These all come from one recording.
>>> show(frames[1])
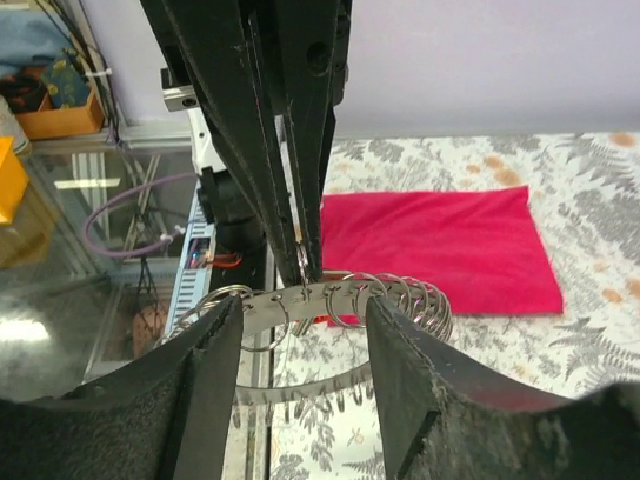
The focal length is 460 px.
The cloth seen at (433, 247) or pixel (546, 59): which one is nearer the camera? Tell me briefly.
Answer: The cloth seen at (433, 247) is nearer the lens.
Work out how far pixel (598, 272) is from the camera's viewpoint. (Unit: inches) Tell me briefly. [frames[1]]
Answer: The depth is 23.8 in.
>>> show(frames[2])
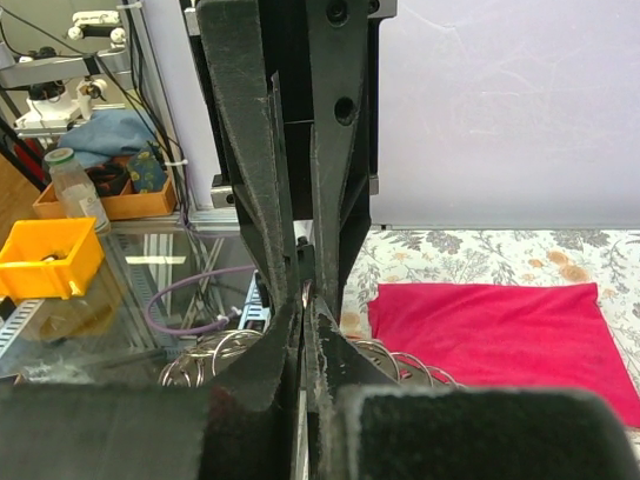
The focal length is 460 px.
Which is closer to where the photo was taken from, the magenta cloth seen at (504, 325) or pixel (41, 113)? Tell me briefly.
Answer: The magenta cloth seen at (504, 325) is nearer.
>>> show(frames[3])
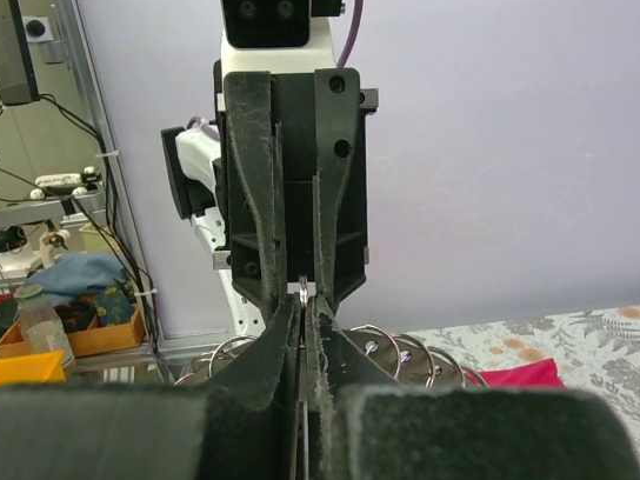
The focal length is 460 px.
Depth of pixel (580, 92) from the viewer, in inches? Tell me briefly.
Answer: 30.9 in or so.
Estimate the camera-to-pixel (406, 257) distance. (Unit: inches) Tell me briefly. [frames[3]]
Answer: Looks like 34.4 in.
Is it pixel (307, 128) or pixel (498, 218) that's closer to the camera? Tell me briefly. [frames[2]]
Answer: Going with pixel (307, 128).
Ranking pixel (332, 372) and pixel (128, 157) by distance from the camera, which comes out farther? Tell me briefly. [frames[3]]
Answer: Pixel (128, 157) is farther.
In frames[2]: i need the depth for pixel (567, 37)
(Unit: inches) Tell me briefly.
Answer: The depth is 26.3 in.
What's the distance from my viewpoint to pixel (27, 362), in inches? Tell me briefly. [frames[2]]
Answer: Roughly 24.7 in.
